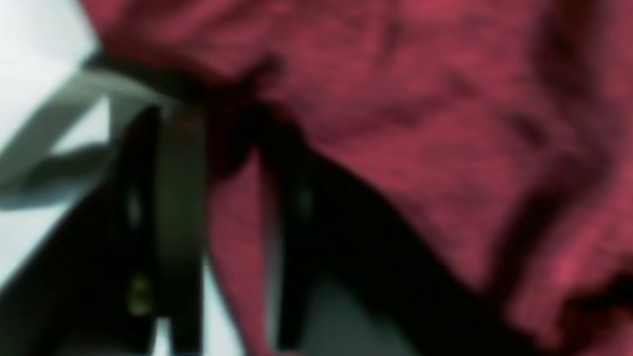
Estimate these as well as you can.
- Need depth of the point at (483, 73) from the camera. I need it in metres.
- 0.130 metres
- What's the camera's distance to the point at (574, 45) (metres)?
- 0.131 metres
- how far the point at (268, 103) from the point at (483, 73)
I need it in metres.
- 0.046 metres
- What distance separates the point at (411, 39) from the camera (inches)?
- 4.7 inches
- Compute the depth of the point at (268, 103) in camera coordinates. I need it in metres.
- 0.117 metres
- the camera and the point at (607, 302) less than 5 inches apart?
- nope
